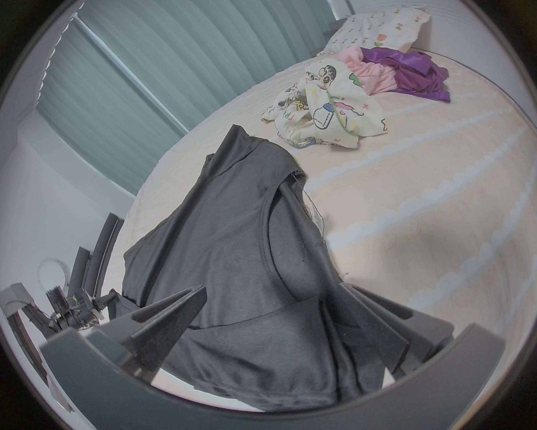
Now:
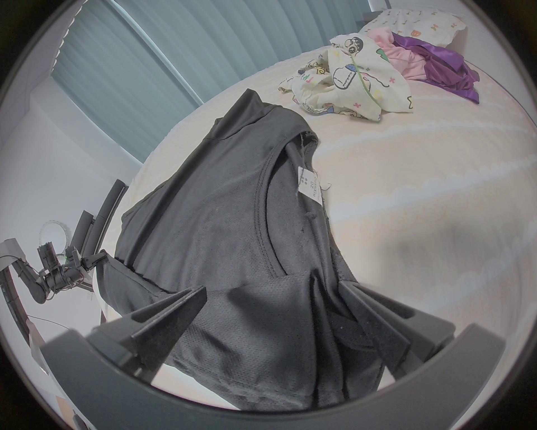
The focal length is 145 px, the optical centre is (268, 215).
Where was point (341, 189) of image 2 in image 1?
[331, 221]
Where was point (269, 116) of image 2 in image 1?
[257, 151]
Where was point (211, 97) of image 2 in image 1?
[195, 124]
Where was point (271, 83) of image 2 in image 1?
[252, 111]
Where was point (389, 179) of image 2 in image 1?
[370, 205]
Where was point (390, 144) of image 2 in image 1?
[369, 171]
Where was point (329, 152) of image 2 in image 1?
[317, 186]
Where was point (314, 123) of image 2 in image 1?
[300, 157]
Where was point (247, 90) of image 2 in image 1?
[233, 126]
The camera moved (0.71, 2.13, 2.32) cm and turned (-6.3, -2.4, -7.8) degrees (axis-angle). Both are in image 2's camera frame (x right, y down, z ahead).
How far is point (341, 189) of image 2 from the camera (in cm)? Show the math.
Same point in image 1: (331, 221)
Lens distortion: too large to triangulate
Depth ≈ 11.3 cm
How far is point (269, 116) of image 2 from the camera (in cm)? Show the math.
Same point in image 1: (257, 151)
Lens distortion: too large to triangulate
Depth ≈ 21.3 cm
